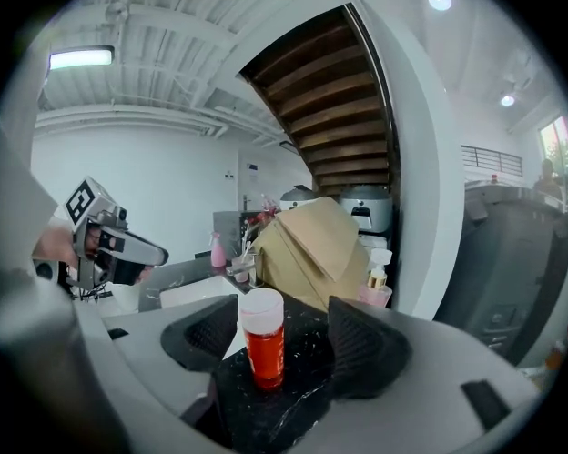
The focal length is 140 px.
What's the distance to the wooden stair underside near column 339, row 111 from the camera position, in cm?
Around 123.1cm.
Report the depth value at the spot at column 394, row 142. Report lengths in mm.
It's 1561mm away.
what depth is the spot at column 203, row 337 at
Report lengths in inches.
That's 1.9in.
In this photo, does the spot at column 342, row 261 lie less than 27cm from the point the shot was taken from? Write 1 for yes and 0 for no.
0
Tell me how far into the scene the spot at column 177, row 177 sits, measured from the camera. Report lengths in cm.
That's 180.6cm.
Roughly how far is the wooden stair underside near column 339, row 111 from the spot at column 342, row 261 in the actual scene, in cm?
I'd say 170.8cm.
